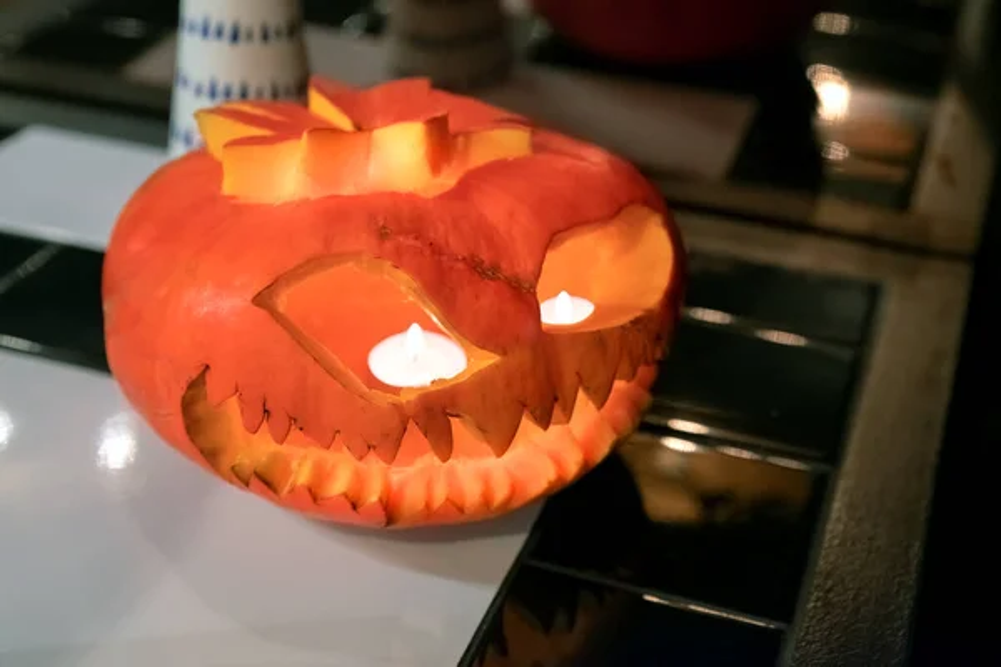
So how long's the lit tea light candle near (416, 359), in meters?

0.037 meters.

To pick up the carved pumpkin, how wide is it across, in meters?

0.214 meters.

I'd like the real length of the carved triangular eye near (362, 320), please. (in meters)

0.092 meters.

Looking at this photo, what's the depth of the carved triangular eye near (362, 320), in meters?

0.732 meters.

